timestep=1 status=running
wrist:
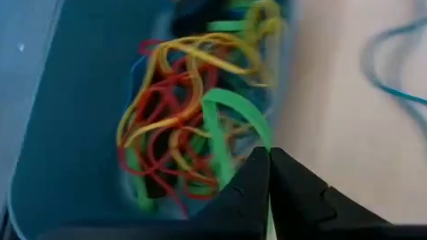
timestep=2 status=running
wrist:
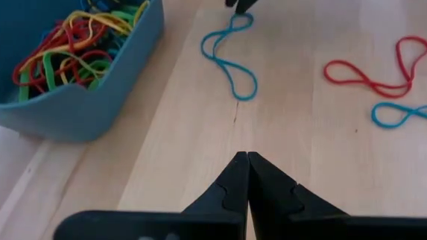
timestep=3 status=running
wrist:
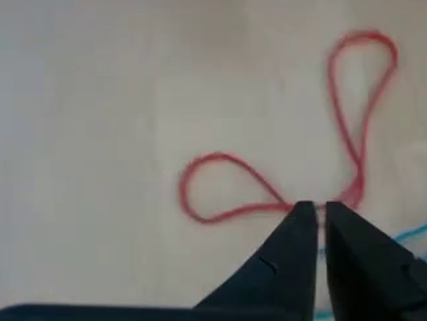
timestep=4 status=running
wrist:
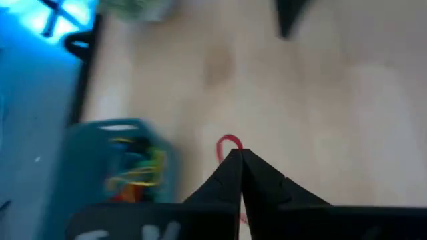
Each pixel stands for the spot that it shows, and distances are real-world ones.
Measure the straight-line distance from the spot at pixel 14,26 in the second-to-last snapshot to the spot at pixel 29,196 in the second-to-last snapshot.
93 mm.
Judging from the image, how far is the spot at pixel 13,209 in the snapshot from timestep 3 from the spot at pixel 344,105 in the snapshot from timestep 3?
153 mm.
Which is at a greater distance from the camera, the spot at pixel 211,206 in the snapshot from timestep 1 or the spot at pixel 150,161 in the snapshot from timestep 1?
The spot at pixel 150,161 in the snapshot from timestep 1.
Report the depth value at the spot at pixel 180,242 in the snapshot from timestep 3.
177 mm.
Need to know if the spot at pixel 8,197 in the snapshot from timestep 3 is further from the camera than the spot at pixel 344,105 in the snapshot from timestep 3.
Yes.
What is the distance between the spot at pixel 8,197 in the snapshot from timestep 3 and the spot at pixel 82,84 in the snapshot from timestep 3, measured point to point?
61 mm.
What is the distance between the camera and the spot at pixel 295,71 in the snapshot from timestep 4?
276 mm.
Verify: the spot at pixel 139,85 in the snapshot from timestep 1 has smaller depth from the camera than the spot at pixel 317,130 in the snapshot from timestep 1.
No.
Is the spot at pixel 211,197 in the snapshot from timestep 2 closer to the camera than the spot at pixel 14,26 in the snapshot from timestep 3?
Yes.
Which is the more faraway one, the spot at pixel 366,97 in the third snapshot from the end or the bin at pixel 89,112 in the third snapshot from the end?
The spot at pixel 366,97 in the third snapshot from the end.
